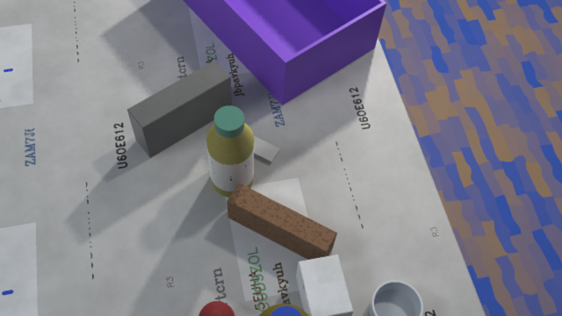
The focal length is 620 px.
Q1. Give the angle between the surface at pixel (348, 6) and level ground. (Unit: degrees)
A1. 90

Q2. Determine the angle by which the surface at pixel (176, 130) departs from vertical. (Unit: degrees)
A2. 0

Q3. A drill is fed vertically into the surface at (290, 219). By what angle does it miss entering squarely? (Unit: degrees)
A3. 0

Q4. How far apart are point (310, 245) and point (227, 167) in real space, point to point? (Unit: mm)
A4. 118

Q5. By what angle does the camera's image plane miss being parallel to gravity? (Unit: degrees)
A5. 59

